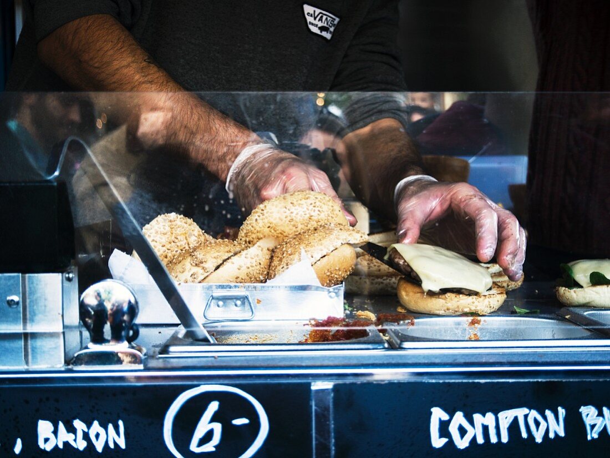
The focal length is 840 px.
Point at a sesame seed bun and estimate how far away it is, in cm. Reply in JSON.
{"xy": [290, 217], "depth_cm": 98.5}
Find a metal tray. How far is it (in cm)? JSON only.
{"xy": [263, 338], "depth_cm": 82.0}
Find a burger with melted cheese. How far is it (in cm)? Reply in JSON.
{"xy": [443, 281], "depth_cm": 93.6}
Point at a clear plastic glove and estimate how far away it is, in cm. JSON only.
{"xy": [461, 222], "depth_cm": 106.1}
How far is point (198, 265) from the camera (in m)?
0.916
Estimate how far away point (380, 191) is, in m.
1.190
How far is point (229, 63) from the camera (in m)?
1.347
